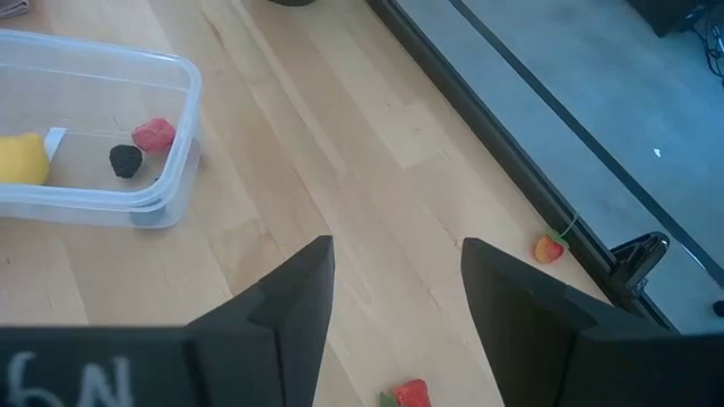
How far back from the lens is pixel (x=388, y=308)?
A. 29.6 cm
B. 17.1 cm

A

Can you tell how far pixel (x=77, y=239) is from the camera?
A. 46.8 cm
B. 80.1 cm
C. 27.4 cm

C

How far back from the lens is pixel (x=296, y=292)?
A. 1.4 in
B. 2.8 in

B

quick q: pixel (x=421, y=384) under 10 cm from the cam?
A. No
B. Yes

A

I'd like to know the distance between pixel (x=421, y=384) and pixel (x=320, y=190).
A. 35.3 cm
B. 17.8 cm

B

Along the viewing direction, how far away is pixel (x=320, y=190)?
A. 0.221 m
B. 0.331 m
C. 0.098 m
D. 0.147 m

B

